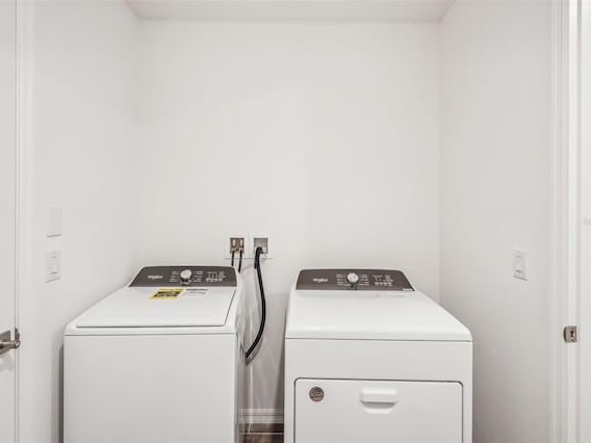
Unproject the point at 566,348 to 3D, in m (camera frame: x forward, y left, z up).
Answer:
(1.24, -0.88, -0.41)

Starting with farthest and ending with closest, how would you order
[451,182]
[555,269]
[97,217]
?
1. [451,182]
2. [97,217]
3. [555,269]

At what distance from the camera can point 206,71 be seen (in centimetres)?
212

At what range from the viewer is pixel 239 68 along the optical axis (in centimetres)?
213

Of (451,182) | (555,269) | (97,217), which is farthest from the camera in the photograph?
(451,182)

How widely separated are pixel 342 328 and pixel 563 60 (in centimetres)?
114

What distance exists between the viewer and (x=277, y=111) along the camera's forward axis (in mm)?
2133

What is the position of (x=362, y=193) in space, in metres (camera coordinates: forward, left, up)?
(2.16, -0.38, 0.16)

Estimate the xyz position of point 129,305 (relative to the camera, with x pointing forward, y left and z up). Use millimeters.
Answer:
(1505, 675, -340)

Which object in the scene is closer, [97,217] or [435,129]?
[97,217]

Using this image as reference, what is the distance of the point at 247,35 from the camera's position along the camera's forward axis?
2.13 meters

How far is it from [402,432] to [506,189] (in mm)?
1022

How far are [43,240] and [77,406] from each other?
0.58m

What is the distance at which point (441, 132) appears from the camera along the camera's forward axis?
84.4 inches

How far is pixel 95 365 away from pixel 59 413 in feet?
1.15

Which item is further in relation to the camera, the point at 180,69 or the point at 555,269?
the point at 180,69

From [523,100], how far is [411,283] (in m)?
1.12

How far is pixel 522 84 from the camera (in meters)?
1.44

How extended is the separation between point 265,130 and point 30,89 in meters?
1.16

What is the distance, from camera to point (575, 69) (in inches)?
47.5

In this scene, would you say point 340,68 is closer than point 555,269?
No

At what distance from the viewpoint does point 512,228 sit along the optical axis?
1512mm

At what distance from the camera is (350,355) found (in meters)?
1.32
